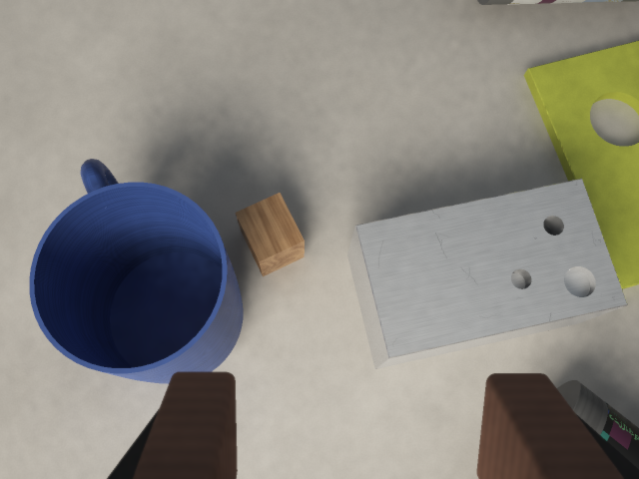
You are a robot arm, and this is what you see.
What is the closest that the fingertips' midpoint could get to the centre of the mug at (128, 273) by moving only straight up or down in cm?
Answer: 9.6
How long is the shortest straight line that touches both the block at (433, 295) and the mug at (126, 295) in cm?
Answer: 6.0
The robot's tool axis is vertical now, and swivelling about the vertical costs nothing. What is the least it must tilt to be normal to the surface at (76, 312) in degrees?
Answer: 89
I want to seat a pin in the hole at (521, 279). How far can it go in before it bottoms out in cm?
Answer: 0.8
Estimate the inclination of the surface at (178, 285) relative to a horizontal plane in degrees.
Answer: 0
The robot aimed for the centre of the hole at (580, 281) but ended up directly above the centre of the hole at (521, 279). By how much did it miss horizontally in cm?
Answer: 2.7
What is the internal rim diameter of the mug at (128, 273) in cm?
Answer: 7.3
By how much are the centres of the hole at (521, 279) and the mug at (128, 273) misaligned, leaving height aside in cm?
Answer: 17.0
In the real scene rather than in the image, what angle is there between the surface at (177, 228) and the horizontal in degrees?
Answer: 89
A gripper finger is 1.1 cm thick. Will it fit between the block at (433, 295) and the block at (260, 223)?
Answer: Yes
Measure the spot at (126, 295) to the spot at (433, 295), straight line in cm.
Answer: 16.5
